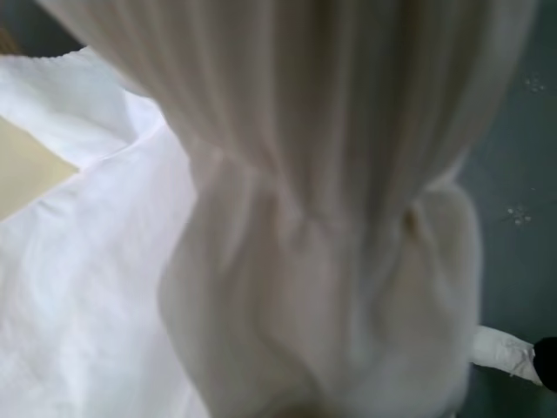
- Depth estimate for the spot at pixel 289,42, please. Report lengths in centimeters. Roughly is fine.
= 9
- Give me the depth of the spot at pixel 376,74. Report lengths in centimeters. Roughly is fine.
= 10
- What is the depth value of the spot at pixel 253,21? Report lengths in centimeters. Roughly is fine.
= 9
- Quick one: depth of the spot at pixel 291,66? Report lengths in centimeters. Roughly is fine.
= 9
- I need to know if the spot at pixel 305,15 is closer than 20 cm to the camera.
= Yes.
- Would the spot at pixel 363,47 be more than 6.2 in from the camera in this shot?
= No.
